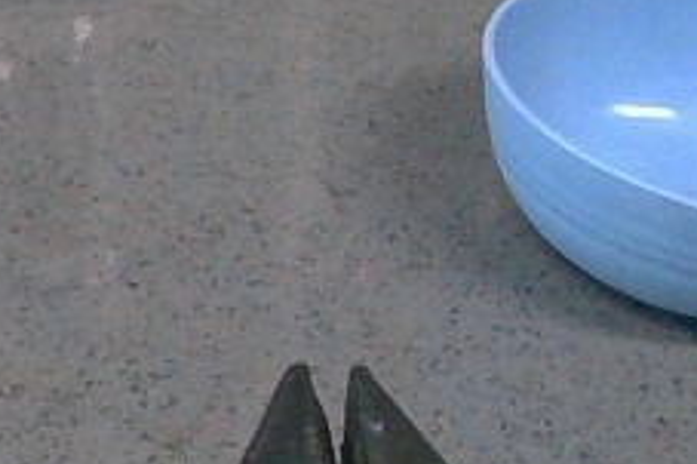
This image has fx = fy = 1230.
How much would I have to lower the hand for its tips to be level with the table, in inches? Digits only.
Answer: 5.6
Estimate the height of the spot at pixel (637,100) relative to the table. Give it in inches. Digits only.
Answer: 0.9
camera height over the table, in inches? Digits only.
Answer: 8.4
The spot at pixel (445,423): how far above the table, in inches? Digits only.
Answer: 0.0
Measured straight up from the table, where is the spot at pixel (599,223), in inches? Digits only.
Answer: 1.7
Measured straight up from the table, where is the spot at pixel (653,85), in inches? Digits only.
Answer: 1.0
